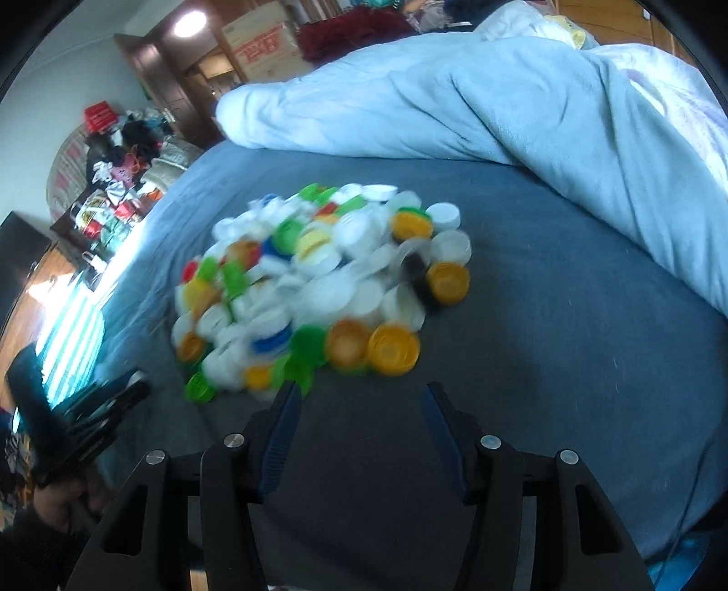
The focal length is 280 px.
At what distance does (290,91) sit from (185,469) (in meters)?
1.031

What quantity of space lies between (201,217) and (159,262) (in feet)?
0.402

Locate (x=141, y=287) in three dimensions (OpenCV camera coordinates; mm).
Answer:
(-401, -48, 404)

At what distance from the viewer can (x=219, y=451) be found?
66 millimetres

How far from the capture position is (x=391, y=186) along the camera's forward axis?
0.921 feet

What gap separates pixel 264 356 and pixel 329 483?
96mm

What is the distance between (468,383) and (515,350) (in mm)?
35

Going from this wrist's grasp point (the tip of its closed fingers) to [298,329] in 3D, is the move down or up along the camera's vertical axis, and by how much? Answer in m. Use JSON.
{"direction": "up", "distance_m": 0.026}

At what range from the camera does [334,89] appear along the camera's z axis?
1.898 feet

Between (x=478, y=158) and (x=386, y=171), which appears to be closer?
(x=478, y=158)

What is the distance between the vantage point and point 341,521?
12.4 cm

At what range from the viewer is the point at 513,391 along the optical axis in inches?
5.26

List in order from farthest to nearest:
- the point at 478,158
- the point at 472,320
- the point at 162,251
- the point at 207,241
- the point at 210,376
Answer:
the point at 162,251, the point at 207,241, the point at 478,158, the point at 210,376, the point at 472,320

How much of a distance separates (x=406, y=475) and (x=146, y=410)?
26.7 centimetres

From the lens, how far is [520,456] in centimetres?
6.3

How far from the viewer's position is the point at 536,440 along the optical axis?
11.3 centimetres

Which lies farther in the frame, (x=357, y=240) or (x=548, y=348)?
(x=357, y=240)

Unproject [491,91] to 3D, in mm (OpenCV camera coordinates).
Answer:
(133, -221, 188)

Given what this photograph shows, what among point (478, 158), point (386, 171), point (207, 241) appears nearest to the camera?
point (478, 158)

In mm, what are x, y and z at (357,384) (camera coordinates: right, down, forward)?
(0, 44, 171)

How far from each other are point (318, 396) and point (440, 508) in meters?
0.102

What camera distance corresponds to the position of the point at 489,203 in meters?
0.227

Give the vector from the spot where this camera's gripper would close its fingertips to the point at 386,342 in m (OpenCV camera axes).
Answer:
(0.015, -0.020, 0.035)

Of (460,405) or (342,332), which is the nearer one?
(460,405)

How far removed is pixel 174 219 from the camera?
1.871ft

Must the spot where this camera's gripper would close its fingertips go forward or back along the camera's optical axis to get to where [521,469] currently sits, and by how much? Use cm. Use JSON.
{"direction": "back", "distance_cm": 7.1}

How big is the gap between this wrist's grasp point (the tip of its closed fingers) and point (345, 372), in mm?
50
